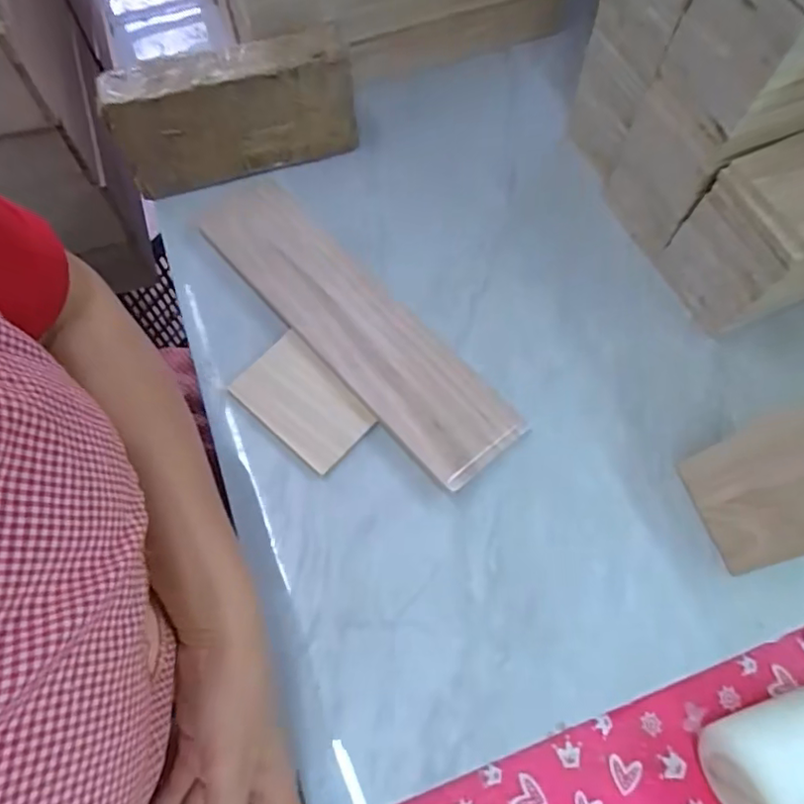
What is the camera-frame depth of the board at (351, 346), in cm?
49.7
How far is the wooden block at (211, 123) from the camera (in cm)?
53.0
